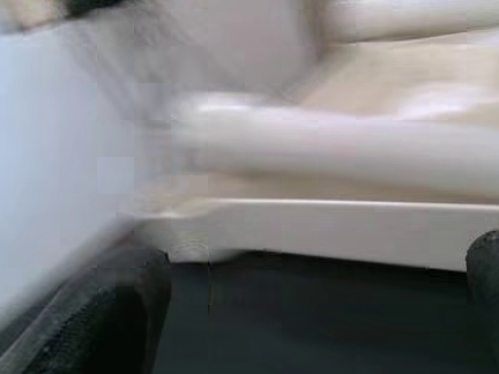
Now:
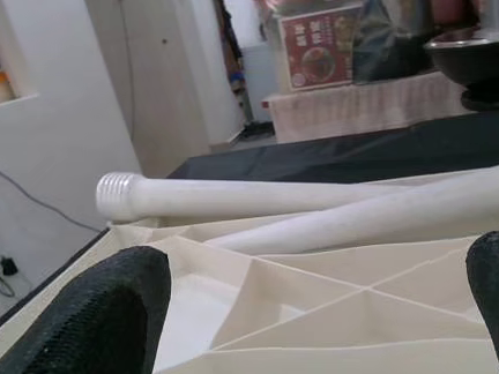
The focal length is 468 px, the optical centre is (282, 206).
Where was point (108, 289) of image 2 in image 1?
on the gripper
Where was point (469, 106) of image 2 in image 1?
out of view
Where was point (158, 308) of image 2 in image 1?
on the gripper
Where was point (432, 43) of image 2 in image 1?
out of view
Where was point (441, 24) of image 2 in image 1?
out of view
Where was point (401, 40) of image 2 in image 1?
out of view
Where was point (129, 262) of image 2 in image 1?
on the gripper
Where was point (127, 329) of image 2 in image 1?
on the gripper
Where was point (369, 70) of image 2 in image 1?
out of view
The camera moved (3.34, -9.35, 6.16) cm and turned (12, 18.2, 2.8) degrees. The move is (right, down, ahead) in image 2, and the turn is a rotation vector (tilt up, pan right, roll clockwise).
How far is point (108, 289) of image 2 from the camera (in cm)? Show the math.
Match in image 1: it moves with the camera, so can't triangulate
Depth: about 7.6 cm
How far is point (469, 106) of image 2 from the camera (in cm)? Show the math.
Match in image 1: out of view, so can't triangulate
Depth: about 87.1 cm
